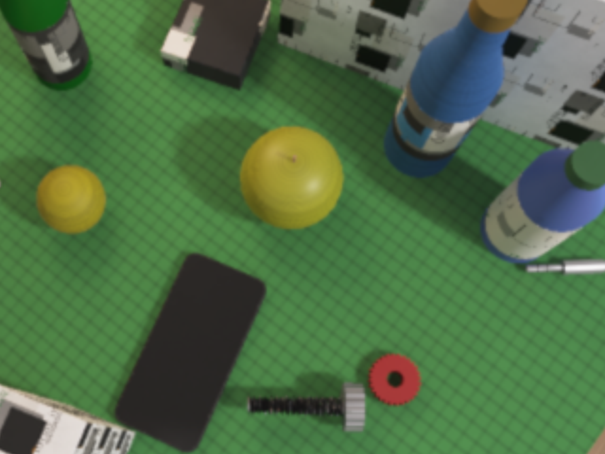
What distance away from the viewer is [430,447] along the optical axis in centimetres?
64.1

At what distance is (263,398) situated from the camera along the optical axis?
0.619 m

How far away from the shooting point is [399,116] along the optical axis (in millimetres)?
641

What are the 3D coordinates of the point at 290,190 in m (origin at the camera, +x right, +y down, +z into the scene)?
(-0.010, -0.028, 0.617)

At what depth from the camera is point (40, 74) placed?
681 millimetres

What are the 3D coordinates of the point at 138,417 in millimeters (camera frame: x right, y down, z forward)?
(-131, 152, 622)

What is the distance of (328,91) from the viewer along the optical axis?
2.367 feet

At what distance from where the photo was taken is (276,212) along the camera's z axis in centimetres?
62.7

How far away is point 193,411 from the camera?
2.057 feet

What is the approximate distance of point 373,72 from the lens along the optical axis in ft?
2.352

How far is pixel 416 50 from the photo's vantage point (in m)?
0.659

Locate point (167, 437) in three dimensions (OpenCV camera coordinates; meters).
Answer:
(-0.107, 0.168, 0.620)
